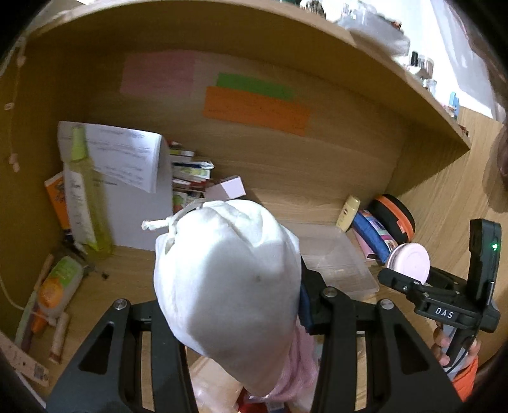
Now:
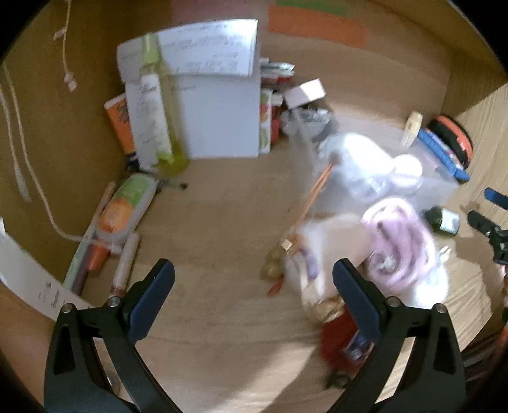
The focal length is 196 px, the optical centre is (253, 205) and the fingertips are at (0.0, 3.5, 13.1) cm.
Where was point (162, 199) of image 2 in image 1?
[88, 283]
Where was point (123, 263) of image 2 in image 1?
[58, 335]
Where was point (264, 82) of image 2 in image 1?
[176, 186]
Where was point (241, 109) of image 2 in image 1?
[155, 211]
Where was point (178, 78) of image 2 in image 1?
[102, 174]
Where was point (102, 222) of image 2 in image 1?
[41, 295]
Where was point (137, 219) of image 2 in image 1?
[67, 300]
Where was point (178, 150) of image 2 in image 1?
[102, 239]
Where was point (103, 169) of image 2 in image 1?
[43, 242]
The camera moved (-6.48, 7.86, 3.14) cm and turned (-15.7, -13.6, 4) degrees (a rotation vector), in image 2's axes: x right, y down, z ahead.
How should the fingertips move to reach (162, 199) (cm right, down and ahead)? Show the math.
Match in image 1: (88, 283)
Lens distortion: too large to triangulate
Depth ~ 24.8 cm
Right of the camera ~ -12.6 cm
Down from the camera ~ -0.9 cm
Offset = (right, down, depth) - fingertips = (-12.6, -0.9, 24.8) - (0.0, 3.5, 13.1) = (-12.6, -4.4, 11.7) cm
Between the fingers? no
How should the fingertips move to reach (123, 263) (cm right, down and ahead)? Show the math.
Match in image 1: (58, 335)
Lens distortion: too large to triangulate
Depth ~ 16.5 cm
Right of the camera ~ -13.6 cm
Down from the camera ~ 6.0 cm
Offset = (right, down, depth) - fingertips = (-13.6, 6.0, 16.5) - (0.0, 3.5, 13.1) = (-13.6, 2.5, 3.4) cm
Between the fingers? no
